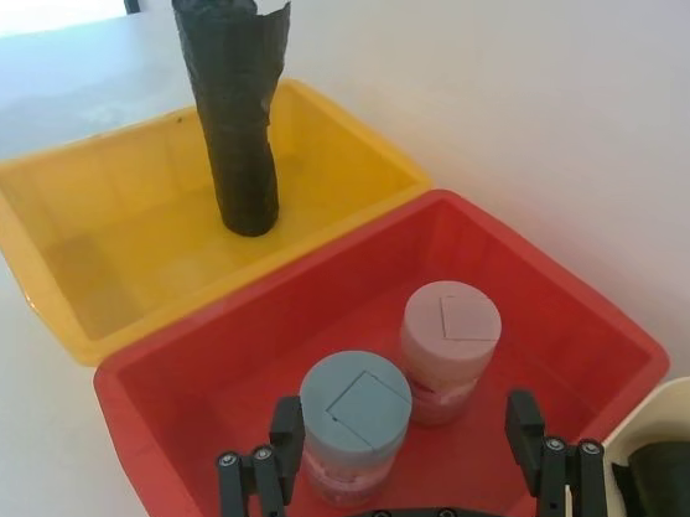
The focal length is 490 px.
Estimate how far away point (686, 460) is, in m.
0.261
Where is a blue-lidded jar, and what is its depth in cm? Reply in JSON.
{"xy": [356, 415], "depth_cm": 20.7}
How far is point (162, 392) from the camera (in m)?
0.256
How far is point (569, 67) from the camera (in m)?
0.296
